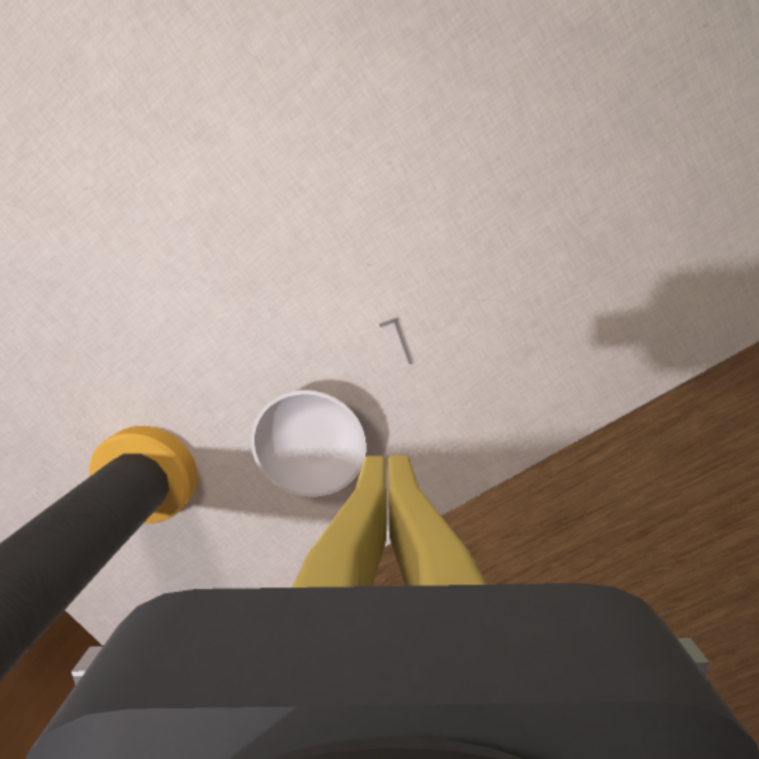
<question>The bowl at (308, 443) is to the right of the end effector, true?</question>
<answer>no</answer>
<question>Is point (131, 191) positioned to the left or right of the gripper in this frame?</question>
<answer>left</answer>
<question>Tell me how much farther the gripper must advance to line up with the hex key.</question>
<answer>21.3 centimeters</answer>
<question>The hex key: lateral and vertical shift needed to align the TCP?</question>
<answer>1.3 centimeters to the right / 1.0 centimeters up</answer>
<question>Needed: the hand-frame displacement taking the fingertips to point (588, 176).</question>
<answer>14.8 centimeters to the right / 12.9 centimeters up / 20.9 centimeters forward</answer>
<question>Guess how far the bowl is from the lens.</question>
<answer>38.4 centimeters</answer>
